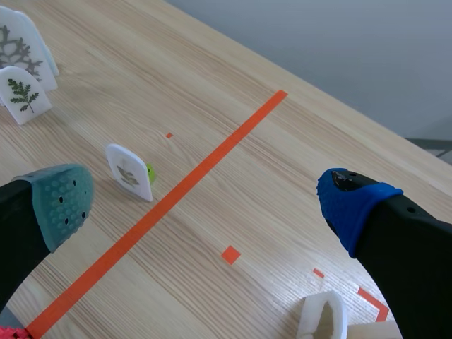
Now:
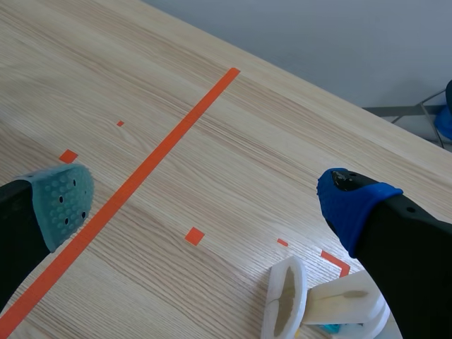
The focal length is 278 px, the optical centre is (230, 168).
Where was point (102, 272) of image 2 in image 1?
[139, 278]
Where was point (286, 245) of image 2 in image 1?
[322, 276]
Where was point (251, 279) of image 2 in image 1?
[284, 307]
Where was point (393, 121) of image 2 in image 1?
[438, 155]
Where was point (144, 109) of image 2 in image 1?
[192, 123]
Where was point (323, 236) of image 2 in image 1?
[361, 272]
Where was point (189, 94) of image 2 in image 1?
[236, 112]
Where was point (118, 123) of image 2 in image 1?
[167, 135]
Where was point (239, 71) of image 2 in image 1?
[286, 94]
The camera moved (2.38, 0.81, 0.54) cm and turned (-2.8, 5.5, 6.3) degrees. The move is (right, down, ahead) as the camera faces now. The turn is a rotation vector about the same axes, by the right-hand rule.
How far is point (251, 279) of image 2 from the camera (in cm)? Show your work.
Same point in image 1: (284, 307)
Lens distortion: small
Without the rotation = (284, 307) rotated by (2.8, -5.5, -6.3) degrees = (269, 283)
Parallax in x = 269 - 251 = 18 px
Pixels from centre = 269 - 230 = 39 px
Depth = (focal length * move right - pixels from centre * move ahead) / parallax = (278 * 2.38 - 39 * 0.54) / 18 = (661.64 - 21.06) / 18 = 640.58 / 18 = 35.6 cm
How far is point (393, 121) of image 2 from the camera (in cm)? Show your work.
Same point in image 1: (438, 155)
Lens distortion: small
Without the rotation = (438, 155) rotated by (2.8, -5.5, -6.3) degrees = (397, 123)
Parallax in x = 397 - 393 = 4 px, too small to triangulate
Depth ~ 164.8 cm
